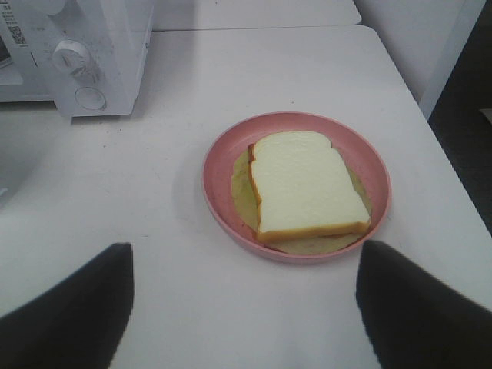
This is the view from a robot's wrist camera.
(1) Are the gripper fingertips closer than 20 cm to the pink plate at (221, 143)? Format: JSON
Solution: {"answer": false}
